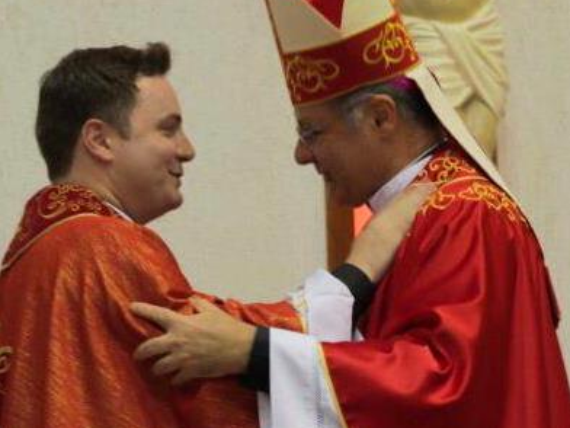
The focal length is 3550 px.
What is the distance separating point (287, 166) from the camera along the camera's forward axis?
1073cm

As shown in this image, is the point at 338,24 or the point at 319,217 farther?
the point at 319,217

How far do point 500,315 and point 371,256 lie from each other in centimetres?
27

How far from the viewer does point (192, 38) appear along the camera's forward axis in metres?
10.6

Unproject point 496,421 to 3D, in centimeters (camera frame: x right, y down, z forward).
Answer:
(38, 37, 641)

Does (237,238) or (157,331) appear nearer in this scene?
(157,331)

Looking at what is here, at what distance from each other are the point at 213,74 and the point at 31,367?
4.45m

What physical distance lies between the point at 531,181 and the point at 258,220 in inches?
46.0

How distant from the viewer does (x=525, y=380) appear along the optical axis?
643cm

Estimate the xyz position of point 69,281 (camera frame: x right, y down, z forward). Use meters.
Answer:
(-0.38, 0.12, 6.17)

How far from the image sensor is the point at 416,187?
21.5ft

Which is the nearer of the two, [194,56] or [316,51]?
[316,51]

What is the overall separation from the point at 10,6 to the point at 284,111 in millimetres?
1047

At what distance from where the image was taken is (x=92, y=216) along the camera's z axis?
6286mm

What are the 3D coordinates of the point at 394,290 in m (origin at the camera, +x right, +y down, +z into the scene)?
(0.20, 0.14, 6.45)

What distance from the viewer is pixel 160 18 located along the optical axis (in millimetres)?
10465

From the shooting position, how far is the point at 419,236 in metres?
6.46

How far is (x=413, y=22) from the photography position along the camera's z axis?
10.4m

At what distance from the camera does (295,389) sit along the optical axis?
6.20 m

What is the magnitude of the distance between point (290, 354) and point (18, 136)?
12.7 feet

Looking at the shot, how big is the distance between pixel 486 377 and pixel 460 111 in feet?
13.7
